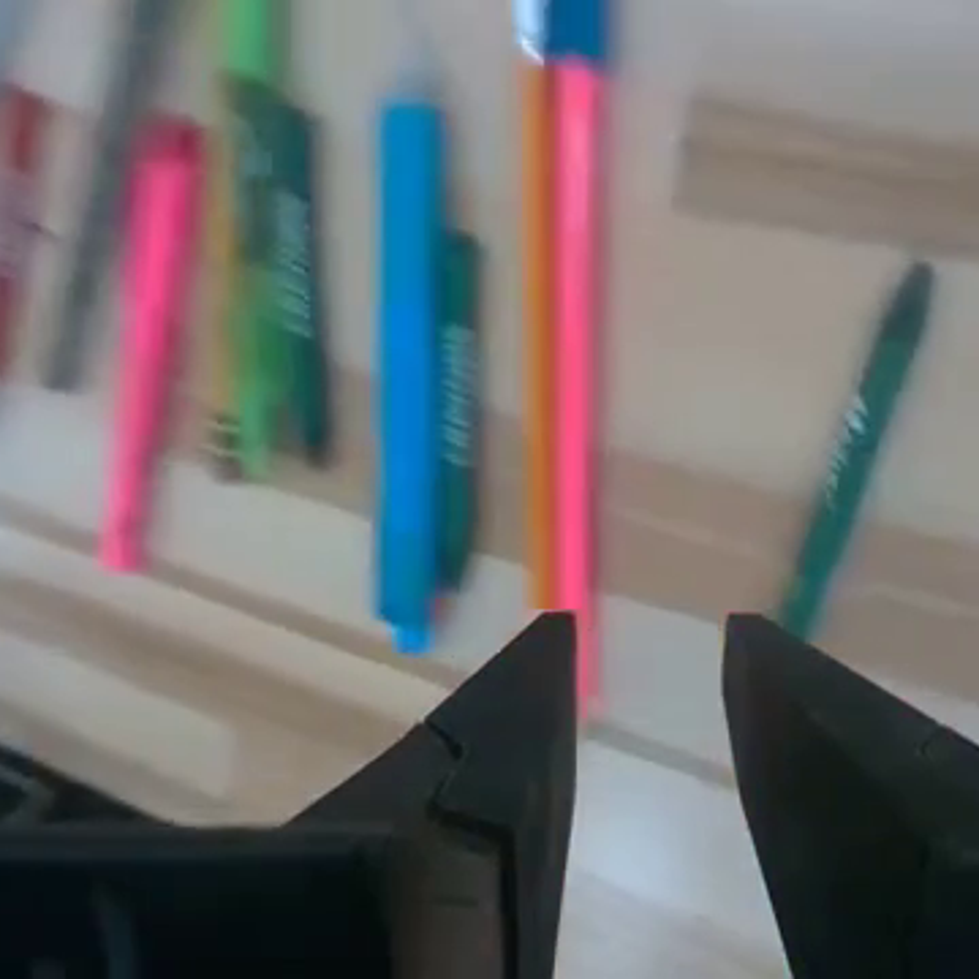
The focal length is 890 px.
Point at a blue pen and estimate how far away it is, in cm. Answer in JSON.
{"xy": [411, 126], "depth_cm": 18.9}
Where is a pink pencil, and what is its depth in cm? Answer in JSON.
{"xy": [169, 175], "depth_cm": 21.4}
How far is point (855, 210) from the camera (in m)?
0.17
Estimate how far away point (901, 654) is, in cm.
19.8
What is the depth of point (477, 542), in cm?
22.7
